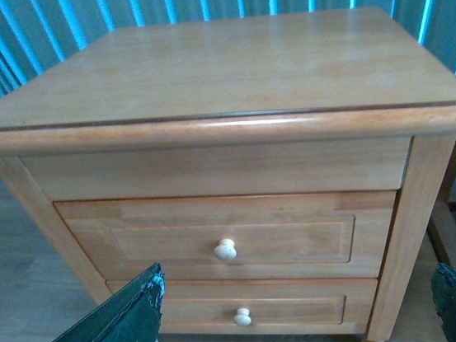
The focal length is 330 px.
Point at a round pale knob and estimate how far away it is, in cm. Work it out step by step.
Pixel: (224, 251)
Endpoints: (214, 250), (235, 250)
Size in pixels = 235 − 214 = 21 px
Real size ≈ 2.3 cm
Distance from the camera = focal length × real size / size in pixels = 330 × 2.3 / 21 = 36.1 cm
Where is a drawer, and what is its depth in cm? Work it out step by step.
Pixel: (316, 235)
Endpoints: (80, 244), (386, 234)
Size in pixels = √((386 − 80)² + (244 − 234)²) = 306 px
Real size ≈ 36.8 cm
Distance from the camera = focal length × real size / size in pixels = 330 × 36.8 / 306 = 39.7 cm
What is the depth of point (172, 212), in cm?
36.0
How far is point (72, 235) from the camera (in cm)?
39.3
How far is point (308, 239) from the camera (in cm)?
37.6
